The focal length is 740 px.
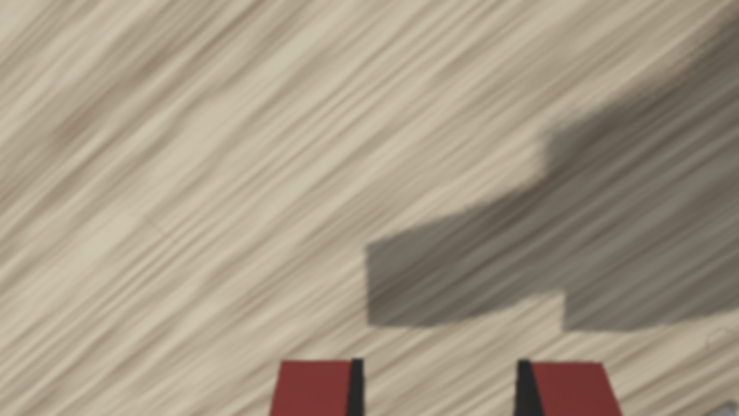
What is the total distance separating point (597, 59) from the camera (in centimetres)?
12.7

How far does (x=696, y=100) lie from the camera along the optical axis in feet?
0.424

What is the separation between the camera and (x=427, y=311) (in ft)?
0.499

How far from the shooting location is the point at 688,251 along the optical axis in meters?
0.142

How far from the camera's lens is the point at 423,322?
0.502ft

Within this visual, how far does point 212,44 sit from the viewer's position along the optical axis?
0.130 meters

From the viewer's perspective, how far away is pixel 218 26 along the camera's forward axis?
0.129 m
